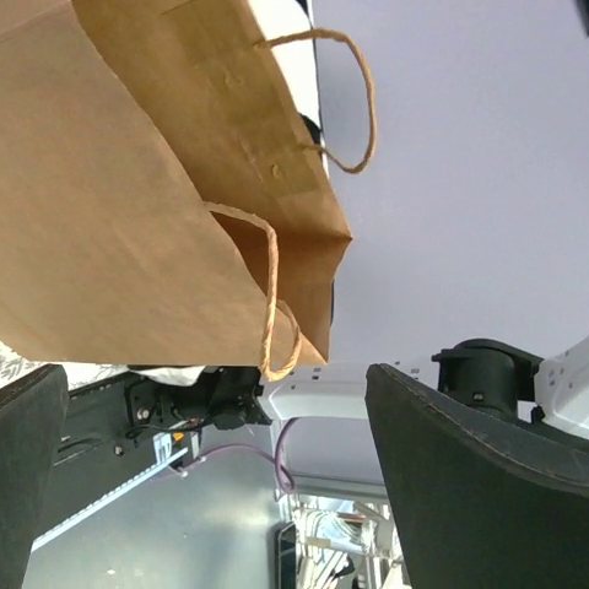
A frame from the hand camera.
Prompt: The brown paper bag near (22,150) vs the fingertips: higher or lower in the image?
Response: Higher

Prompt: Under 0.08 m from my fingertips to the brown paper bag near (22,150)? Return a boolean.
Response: False

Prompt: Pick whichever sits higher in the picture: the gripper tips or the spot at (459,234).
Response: The spot at (459,234)

